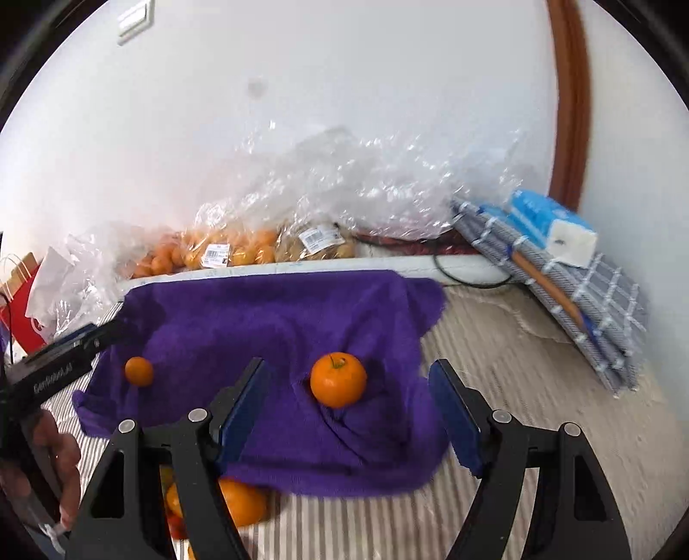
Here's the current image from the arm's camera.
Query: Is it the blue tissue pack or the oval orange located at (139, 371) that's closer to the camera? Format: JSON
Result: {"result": "oval orange"}
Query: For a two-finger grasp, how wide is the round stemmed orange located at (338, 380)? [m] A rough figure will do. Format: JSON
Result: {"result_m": 0.04}
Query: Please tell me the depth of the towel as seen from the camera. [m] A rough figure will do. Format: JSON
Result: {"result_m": 0.28}
